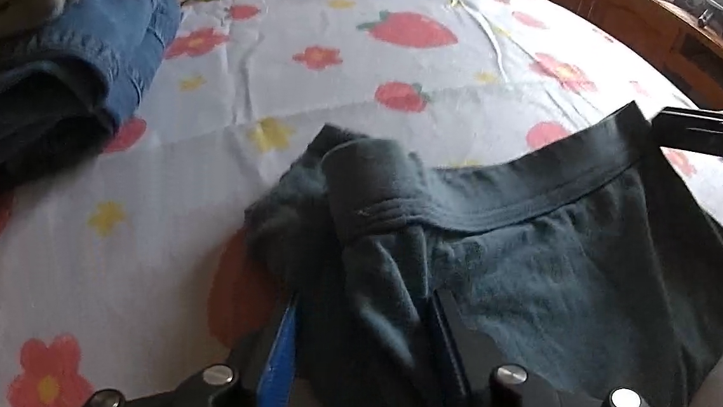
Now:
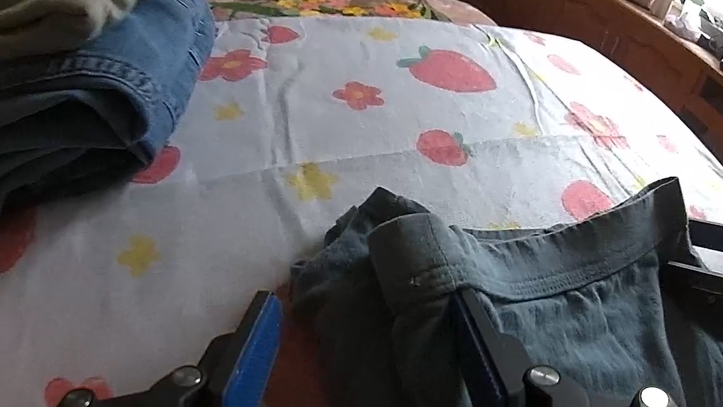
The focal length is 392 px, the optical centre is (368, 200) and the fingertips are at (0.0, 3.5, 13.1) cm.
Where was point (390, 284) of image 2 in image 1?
[340, 213]
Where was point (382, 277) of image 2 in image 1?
[327, 203]
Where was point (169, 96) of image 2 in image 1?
[131, 68]
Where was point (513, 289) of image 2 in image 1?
[473, 220]
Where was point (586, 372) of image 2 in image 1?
[559, 300]
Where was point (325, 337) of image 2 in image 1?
[277, 271]
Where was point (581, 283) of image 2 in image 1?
[547, 209]
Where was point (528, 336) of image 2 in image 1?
[491, 263]
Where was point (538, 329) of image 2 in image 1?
[503, 256]
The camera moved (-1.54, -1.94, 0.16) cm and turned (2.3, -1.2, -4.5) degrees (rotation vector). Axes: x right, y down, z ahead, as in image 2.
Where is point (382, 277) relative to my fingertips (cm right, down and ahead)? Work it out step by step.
Match in image 1: (327, 203)
Lens distortion: small
Without the rotation = (327, 203) rotated by (-2.3, 1.2, 4.5) degrees = (335, 216)
Shift in y = 216 - 277 = -61 px
Pixels from centre = 216 - 200 = 16 px
Depth = (focal length · move down - pixels from centre · move ahead) / shift = (392 · (-1.94) - 16 · 0.16) / (-61) = (-760.48 - 2.56) / (-61) = -763.04 / (-61) = 12.5 cm
Right of the camera = (x - centre x) · depth / focal length = (382 - 368) · 12.5 / 392 = 0.4 cm
Down from the camera = (y - centre y) · depth / focal length = (277 - 200) · 12.5 / 392 = 2.5 cm
Offset = (right, down, depth) - fingertips = (0.4, 2.5, 12.5) - (0.0, 3.5, 13.1) = (0.4, -1.0, -0.6) cm
Would the fingertips close on that exact spot? maybe
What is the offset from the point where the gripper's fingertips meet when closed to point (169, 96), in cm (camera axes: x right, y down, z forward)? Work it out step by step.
Match in image 1: (131, 68)
Lens distortion: too large to triangulate
Estimated depth ≈ 18.1 cm
Right of the camera ≈ -10.4 cm
Down from the camera ≈ -5.5 cm
Offset = (right, down, depth) - fingertips = (-10.4, -5.5, 18.1) - (0.0, 3.5, 13.1) = (-10.4, -9.0, 5.0) cm
Would the fingertips close on that exact spot? no
